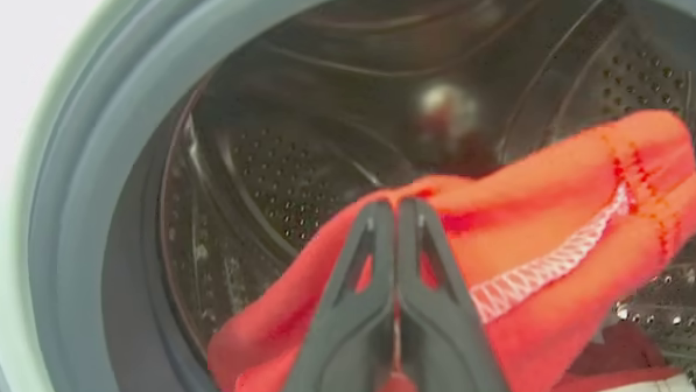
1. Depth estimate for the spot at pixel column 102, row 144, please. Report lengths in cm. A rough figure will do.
20 centimeters
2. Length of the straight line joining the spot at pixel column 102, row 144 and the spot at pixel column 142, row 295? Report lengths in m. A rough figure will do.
0.09 meters
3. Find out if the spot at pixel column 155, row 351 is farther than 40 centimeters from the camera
No
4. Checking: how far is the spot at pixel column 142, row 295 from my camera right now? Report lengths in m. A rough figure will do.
0.27 meters
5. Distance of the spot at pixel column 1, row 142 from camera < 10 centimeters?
No
